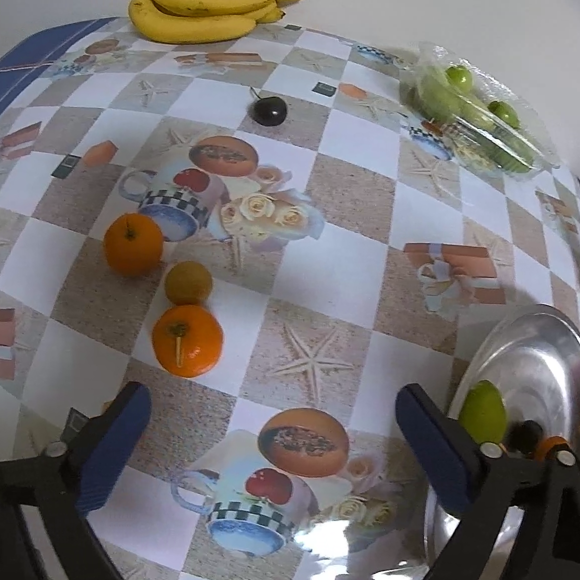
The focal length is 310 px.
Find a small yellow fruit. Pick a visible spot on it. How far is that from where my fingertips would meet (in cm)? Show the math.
Where the fingertips would meet: pixel (269, 375), depth ≈ 13.1 cm
Small yellow fruit: pixel (188, 283), depth ≈ 16.3 cm
Forward = object depth − fingertip depth = 16.3 − 13.1 = 3.2 cm
Right of the fingertips ≈ -4.4 cm
Down from the fingertips ≈ -4.1 cm
Total distance = √(forward² + right² + down²) = √(3.2² + (-4.4)² + (-4.1)²) = 6.8 cm
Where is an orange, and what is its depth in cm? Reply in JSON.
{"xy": [188, 337], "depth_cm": 14.1}
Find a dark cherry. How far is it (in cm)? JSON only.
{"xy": [269, 111], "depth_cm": 21.1}
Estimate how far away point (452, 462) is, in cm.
6.6
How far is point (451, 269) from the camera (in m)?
0.202
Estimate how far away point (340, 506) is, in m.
0.148
